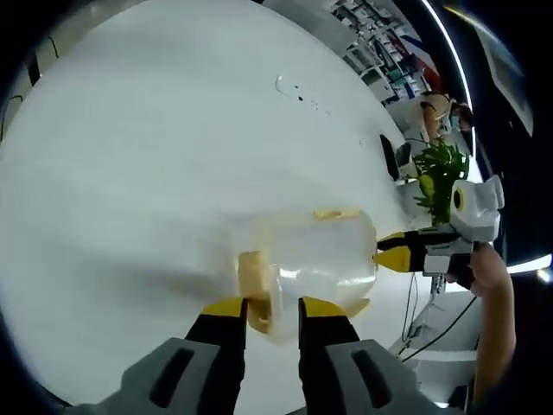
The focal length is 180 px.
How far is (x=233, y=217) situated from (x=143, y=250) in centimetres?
9.8

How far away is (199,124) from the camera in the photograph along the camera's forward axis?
17.9 cm

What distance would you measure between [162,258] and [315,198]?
0.217 meters

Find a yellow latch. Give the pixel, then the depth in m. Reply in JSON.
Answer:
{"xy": [253, 275], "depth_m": 0.113}

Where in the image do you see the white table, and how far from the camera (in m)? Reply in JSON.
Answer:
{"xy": [155, 130], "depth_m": 0.149}

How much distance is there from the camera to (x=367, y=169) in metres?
0.404

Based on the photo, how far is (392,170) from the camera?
1.746ft

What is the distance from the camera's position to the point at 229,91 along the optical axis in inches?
8.21

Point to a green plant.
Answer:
[436,177]

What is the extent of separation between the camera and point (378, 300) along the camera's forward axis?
35.9 centimetres

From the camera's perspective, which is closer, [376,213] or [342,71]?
[376,213]

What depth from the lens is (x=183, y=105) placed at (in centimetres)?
16.9

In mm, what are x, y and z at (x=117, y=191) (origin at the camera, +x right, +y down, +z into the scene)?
(-144, -21, 122)

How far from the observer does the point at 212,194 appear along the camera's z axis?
179 millimetres

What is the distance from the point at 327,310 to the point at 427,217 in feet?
2.141

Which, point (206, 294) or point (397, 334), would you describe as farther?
point (397, 334)

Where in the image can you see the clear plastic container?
(320, 255)

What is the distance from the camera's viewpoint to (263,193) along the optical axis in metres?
0.215

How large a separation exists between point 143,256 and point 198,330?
10.2 centimetres

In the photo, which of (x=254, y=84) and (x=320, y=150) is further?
(x=320, y=150)

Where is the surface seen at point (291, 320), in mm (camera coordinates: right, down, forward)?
(22, 130, 198)
